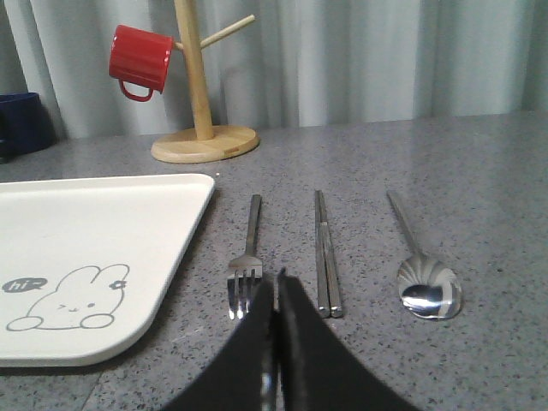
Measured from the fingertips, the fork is 16.8 centimetres away.
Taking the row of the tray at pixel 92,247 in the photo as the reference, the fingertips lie below it.
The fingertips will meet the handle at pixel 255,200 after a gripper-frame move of 2.0 centimetres left, 7.7 centimetres down and 28.3 centimetres forward.
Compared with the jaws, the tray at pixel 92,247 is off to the left.
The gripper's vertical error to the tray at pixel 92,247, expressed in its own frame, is 9.1 centimetres down.
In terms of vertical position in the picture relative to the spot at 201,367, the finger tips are further up.
